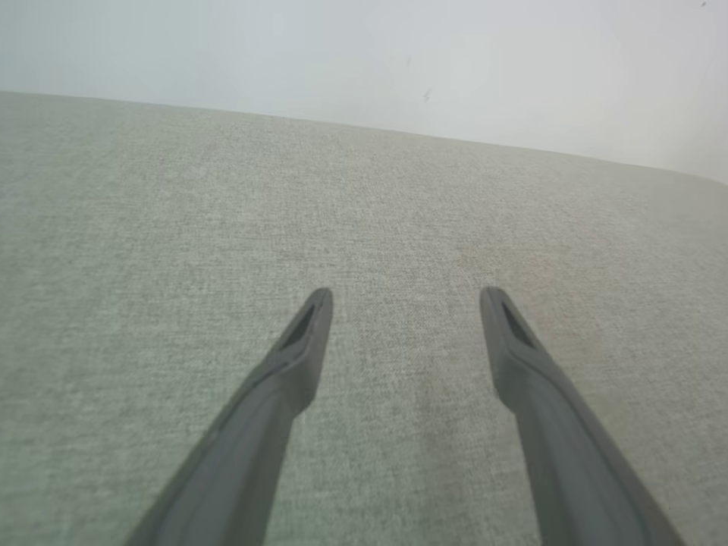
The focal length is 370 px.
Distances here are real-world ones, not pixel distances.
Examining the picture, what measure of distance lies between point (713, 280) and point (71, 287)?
1.142ft

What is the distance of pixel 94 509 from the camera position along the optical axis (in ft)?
0.29

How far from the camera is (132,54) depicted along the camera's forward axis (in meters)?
0.43

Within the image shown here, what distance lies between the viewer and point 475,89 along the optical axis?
0.50m

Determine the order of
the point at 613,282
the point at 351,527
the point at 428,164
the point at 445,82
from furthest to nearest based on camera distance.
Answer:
the point at 445,82
the point at 428,164
the point at 613,282
the point at 351,527

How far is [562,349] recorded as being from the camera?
0.488ft

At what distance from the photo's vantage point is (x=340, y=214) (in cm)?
19.5

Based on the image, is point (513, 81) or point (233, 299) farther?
point (513, 81)

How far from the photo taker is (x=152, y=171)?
20.3cm

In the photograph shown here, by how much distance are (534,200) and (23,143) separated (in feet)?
1.01

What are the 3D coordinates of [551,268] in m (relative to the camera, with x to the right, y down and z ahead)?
(0.103, -0.003, 0.192)

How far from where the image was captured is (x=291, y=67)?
0.46m

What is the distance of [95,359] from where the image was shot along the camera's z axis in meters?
0.12

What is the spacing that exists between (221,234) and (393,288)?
7.9 centimetres

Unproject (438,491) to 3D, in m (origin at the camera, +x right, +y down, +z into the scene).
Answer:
(0.022, 0.064, 0.103)

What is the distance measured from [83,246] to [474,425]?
0.16 metres

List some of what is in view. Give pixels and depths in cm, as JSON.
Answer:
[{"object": "pale wall", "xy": [371, 61], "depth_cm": 46.5}]

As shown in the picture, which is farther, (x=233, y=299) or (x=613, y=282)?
(x=613, y=282)
